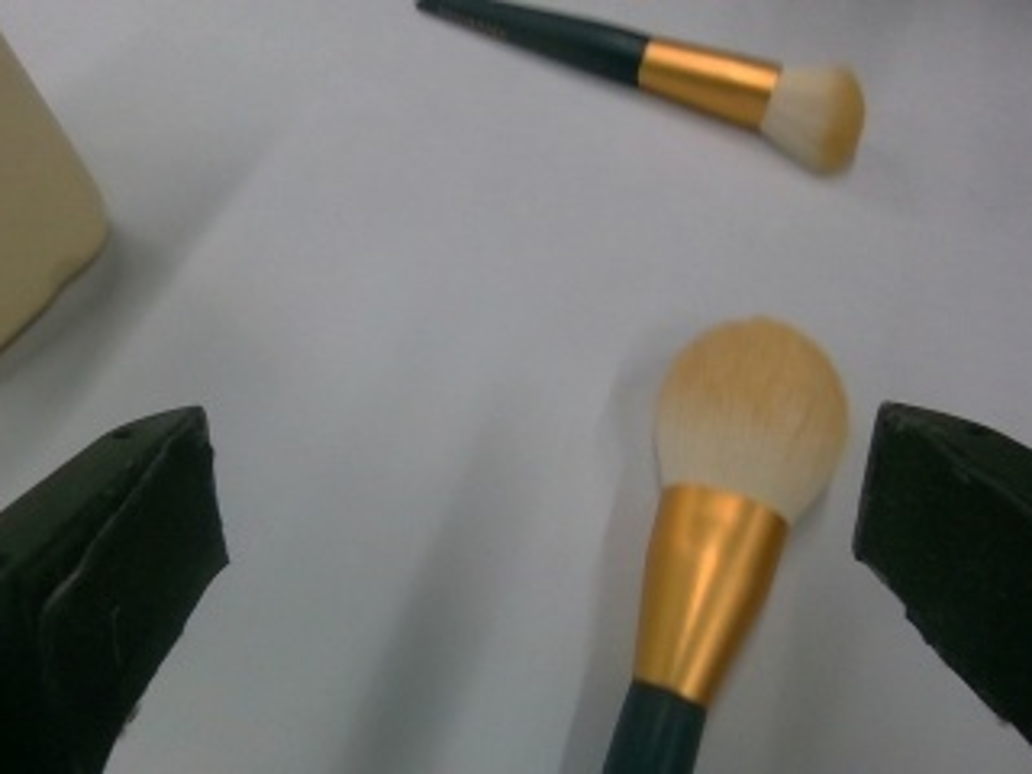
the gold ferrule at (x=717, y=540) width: 2.5 cm
